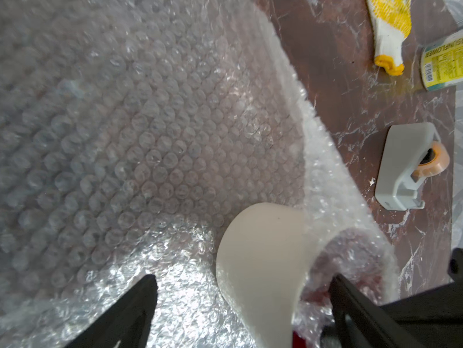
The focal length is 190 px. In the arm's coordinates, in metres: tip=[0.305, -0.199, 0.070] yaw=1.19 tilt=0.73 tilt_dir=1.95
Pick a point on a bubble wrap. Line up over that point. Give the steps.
Bubble wrap: pixel (142, 122)
Where the gripper would land: (199, 246)
Error right in the image ≈ -0.038 m
Error up in the image ≈ 0.081 m
Image right, in the arm's axes = (cos(yaw), sin(yaw)) = (cos(1.19), sin(1.19)) = (0.372, 0.928)
Image up, in the arm's axes = (-sin(yaw), cos(yaw)) = (-0.928, 0.372)
Move = error right × image right + error up × image up = -0.038 × (0.372, 0.928) + 0.081 × (-0.928, 0.372) = (-0.089, -0.005) m
Goal = tip + move = (0.305, -0.199) + (-0.089, -0.005) = (0.216, -0.204) m
Distance to move = √((-0.089)² + (-0.005)²) = 0.089 m
Lined up to begin with (within 0.02 m)? 0.089 ≥ 0.02, so no
